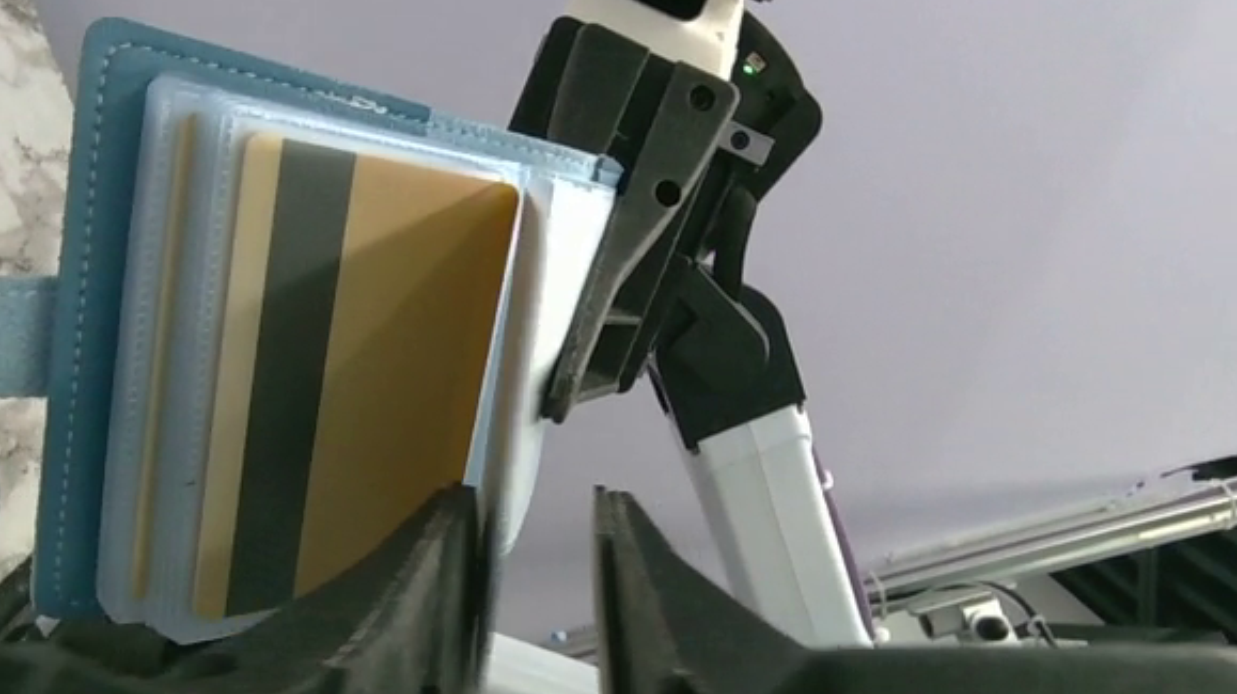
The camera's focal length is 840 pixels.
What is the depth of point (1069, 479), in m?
0.77
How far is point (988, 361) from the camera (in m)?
0.72
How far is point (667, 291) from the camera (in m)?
0.28
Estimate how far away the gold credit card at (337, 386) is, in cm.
14.8
